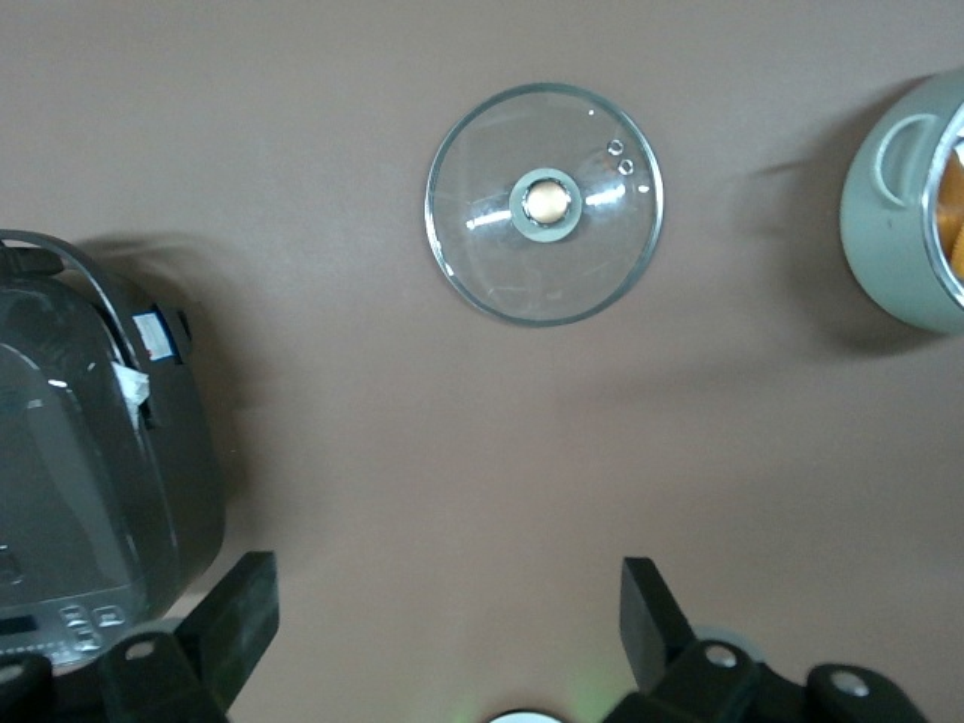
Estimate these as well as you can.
- What's the actual width across the lid located at (544,202)?
A) 241 millimetres
B) 446 millimetres
C) 130 millimetres
D) 824 millimetres
- A
- What's the range from the camera to the lid located at (544,202)?
A) 1050 millimetres
B) 288 millimetres
C) 550 millimetres
D) 151 millimetres
- C
- Please give distance of the lid located at (544,202) from the big black cooker located at (74,437).
A) 279 millimetres
B) 174 millimetres
C) 108 millimetres
D) 448 millimetres
- D
